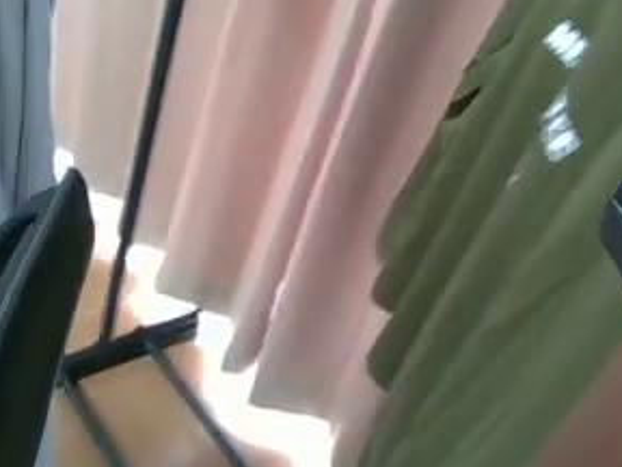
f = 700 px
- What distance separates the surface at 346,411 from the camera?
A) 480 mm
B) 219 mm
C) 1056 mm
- C)
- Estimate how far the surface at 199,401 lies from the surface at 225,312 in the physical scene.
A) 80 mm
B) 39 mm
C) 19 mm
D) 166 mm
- D)
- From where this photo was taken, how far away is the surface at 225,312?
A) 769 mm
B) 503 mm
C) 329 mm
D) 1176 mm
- D)
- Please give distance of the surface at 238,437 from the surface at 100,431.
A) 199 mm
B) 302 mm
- A)
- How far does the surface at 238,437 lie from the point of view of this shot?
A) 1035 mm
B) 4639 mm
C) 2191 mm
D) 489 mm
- A)
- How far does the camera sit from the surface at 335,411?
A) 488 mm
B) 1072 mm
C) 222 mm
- B)
